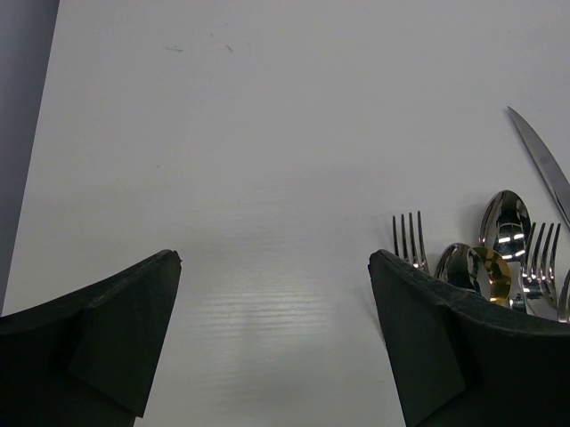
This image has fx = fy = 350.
Query: Is the silver knife at <553, 175> leftward or rightward of the gripper?
Result: right
Query: whats the distance gripper tips -> the fork at <537, 276>
(in cm) Just the number.
Result: 22.0
Query: I want to know how far the silver knife at <553, 175> is from the camera. (in cm) Just the number.
Result: 28.5
